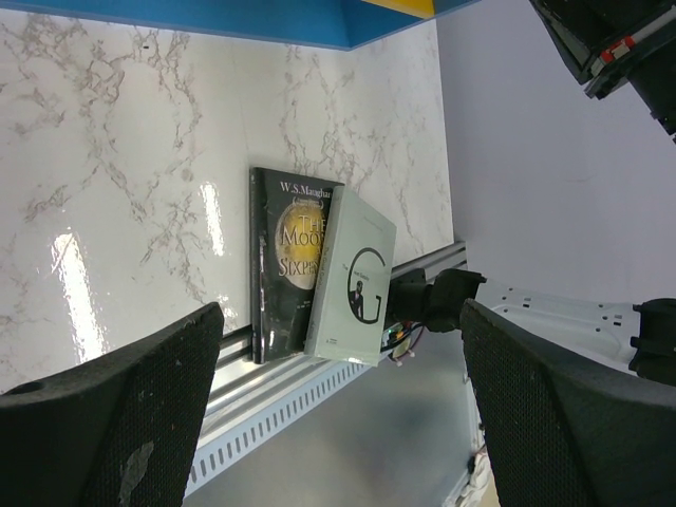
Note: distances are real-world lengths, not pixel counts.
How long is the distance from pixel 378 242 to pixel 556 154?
41.8 centimetres

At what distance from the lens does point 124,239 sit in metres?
0.358

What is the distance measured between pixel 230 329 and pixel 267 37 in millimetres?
333

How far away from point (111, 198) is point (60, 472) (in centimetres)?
33.4

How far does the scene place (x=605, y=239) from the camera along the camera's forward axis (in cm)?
74.7

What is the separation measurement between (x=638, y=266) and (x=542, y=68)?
1.298 feet

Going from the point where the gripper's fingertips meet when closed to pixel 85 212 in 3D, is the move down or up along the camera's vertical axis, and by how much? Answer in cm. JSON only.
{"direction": "up", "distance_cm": 5.3}

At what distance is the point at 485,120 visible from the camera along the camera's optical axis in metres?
0.832

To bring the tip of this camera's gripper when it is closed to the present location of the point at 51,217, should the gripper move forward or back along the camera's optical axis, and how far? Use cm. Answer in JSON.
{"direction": "forward", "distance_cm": 16.7}

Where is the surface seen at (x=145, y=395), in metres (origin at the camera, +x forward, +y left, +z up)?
(0.090, 0.044, -0.031)

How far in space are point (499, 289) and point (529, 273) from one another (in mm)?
333

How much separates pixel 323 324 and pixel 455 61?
0.641m

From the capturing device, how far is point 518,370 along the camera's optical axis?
9.7cm

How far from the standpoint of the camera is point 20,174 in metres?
0.301

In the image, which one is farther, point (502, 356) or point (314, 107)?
point (314, 107)

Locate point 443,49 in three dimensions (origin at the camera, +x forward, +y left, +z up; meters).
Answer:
(0.846, -0.204, 0.424)

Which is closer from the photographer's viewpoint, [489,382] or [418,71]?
[489,382]

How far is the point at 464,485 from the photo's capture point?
0.916 m

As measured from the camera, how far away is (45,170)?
12.35 inches

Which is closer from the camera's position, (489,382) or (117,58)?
(489,382)

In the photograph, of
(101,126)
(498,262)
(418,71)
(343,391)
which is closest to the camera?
(101,126)

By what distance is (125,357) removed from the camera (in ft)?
0.307

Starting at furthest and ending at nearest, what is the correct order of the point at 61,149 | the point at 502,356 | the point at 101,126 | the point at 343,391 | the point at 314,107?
the point at 343,391 > the point at 314,107 > the point at 101,126 > the point at 61,149 > the point at 502,356

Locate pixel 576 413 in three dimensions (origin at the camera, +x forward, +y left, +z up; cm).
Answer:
(7.3, -4.1, -2.8)

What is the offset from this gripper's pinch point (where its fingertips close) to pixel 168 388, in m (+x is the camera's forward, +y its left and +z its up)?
(-0.048, 0.042, -0.014)

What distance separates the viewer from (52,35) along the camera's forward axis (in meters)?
0.316

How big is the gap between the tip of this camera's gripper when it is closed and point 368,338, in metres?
0.436
